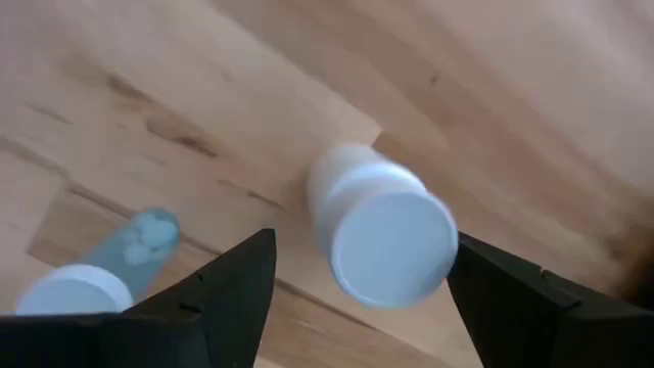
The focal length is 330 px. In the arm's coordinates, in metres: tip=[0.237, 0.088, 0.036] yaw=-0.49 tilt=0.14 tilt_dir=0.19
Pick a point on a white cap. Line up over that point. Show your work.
White cap: pixel (80, 289)
Where the gripper would land: (363, 241)
Offset right in the picture ≈ -0.080 m
Offset up in the picture ≈ -0.004 m
Picture right, in the arm's axes = (cos(yaw), sin(yaw)) = (cos(-0.49), sin(-0.49)) = (0.882, -0.471)
Picture up, in the arm's axes = (-sin(yaw), cos(yaw)) = (0.471, 0.882)
Move = offset right · picture right + offset up · picture up = -0.080 · (0.882, -0.471) + (-0.004) · (0.471, 0.882) = (-0.072, 0.034) m
Goal = tip + move = (0.237, 0.088) + (-0.072, 0.034) = (0.165, 0.122) m
Distance to move = √((-0.072)² + 0.034²) = 0.080 m
Lined up already (within 0.02 m)? 0.080 ≥ 0.02, so no
